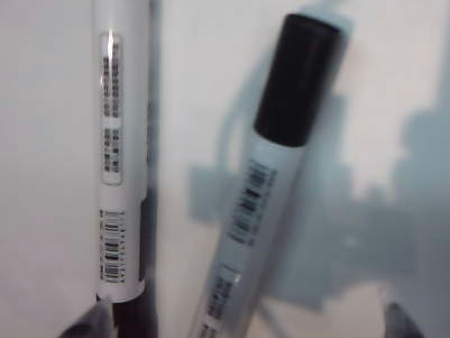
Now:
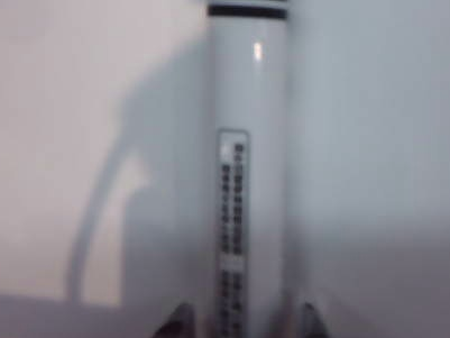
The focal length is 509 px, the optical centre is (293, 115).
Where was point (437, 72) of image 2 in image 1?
[262, 2]
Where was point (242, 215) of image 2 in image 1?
[118, 91]
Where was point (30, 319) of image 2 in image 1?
[21, 159]
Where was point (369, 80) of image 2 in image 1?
[219, 6]
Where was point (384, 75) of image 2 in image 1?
[228, 3]
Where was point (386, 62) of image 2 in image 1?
out of view
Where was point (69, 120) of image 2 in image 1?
[38, 25]
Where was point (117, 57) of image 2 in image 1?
out of view
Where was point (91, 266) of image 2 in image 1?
[54, 126]
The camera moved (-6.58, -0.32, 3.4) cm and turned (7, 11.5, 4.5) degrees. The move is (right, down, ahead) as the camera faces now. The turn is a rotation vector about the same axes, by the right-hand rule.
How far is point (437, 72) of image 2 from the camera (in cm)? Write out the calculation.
Match in image 1: (262, 2)
Lens distortion: small
Without the rotation = (262, 2) rotated by (-7, -11.5, -4.5) degrees = (152, 70)
Shift in x = 152 - 437 = -285 px
Pixels from centre = 152 - 293 = -141 px
Depth = (focal length × move right - pixels from centre × move ahead) / shift = (509 × (-6.58) - (-141) × 3.4) / (-285) = (-3349.22 - (-479.4)) / (-285) = -2869.82 / (-285) = 10.1 cm
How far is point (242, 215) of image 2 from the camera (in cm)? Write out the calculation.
Match in image 1: (118, 91)
Lens distortion: small
Without the rotation = (118, 91) rotated by (-7, -11.5, -4.5) degrees = (-6, 174)
Shift in x = -6 - 242 = -248 px
Pixels from centre = -6 - 293 = -299 px
Depth = (focal length × move right - pixels from centre × move ahead) / shift = (509 × (-6.58) - (-299) × 3.4) / (-248) = (-3349.22 - (-1016.6)) / (-248) = -2332.62 / (-248) = 9.4 cm
